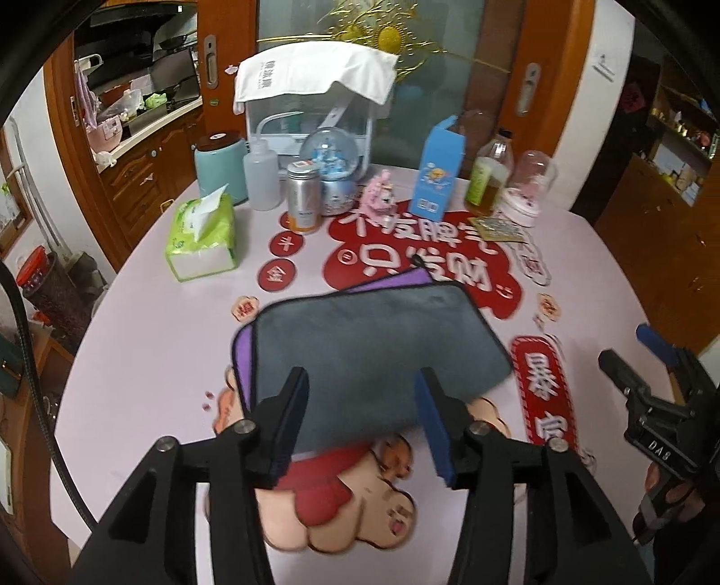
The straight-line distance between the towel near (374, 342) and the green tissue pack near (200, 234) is 275 millimetres.
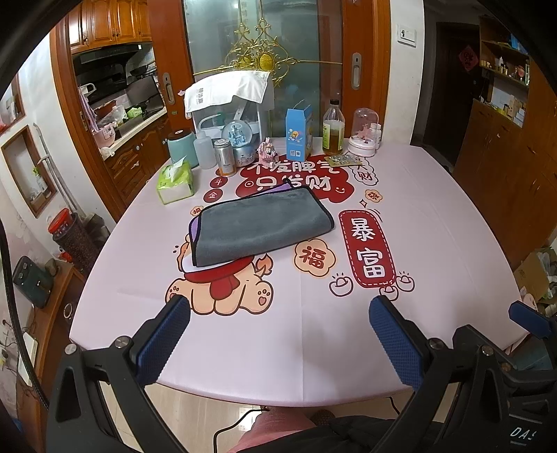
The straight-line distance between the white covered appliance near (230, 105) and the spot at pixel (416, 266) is 725 millimetres.
